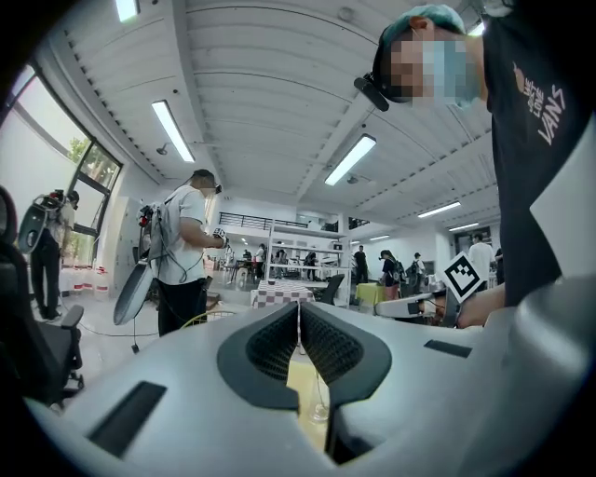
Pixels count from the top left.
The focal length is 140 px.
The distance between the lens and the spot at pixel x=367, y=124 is 156.0 centimetres.
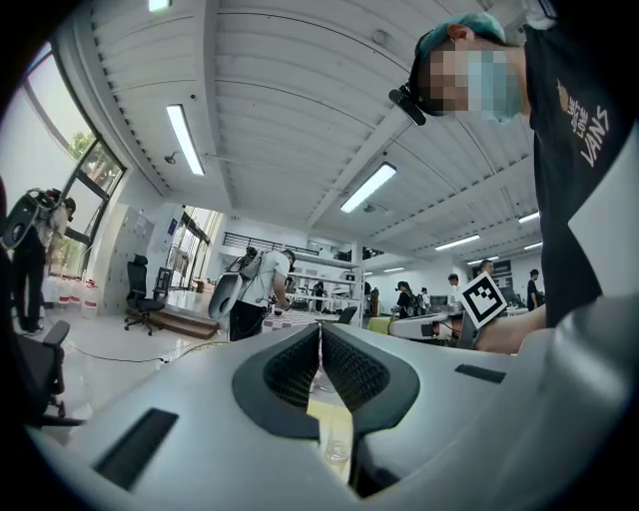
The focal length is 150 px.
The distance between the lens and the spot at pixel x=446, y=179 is 192.3 centimetres.
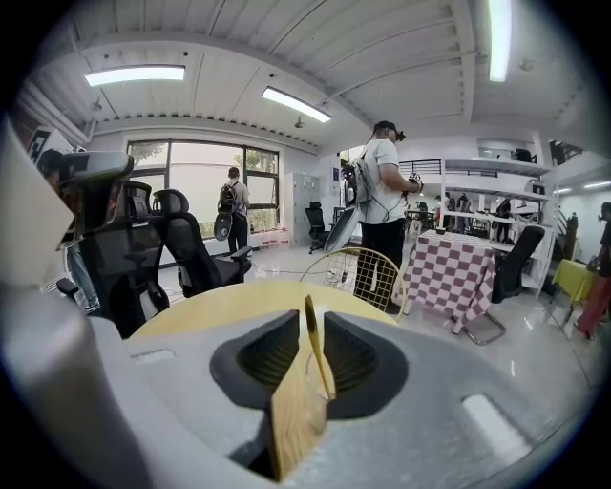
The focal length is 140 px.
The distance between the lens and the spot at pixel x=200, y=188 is 282.3 centimetres.
